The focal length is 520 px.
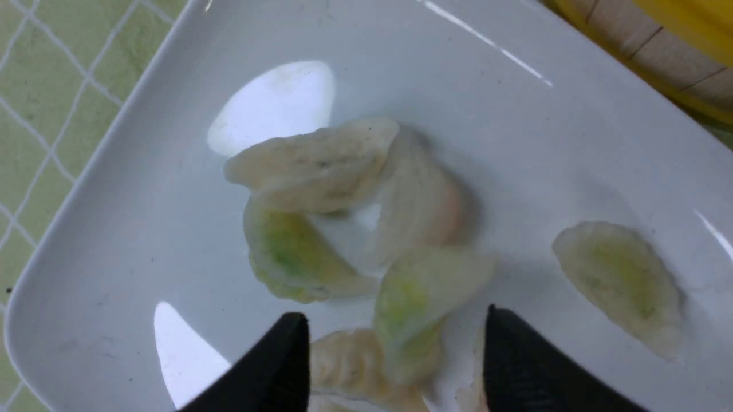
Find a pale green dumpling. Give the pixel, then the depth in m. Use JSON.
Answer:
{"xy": [421, 303], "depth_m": 0.182}

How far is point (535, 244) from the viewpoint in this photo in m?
0.183

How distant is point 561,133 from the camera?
0.177 metres

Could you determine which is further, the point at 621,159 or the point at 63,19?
the point at 63,19

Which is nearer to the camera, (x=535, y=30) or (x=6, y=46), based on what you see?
(x=535, y=30)

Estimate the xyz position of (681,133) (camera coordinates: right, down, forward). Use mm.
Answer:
(92, -25, 159)

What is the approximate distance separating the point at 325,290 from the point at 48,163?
14.1 centimetres

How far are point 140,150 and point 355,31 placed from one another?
0.099m

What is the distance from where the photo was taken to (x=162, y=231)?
0.216 metres

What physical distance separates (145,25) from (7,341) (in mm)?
142

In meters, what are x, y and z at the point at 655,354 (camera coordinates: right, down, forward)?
(0.094, 0.047, 0.176)

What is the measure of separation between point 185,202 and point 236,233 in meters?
0.025

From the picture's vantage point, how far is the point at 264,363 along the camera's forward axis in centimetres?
9.1

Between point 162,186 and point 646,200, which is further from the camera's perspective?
point 162,186

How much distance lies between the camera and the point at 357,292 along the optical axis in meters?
0.196

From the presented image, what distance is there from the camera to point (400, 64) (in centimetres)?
18.9

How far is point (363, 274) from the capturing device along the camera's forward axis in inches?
7.73

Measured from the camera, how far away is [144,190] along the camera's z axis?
0.216 metres
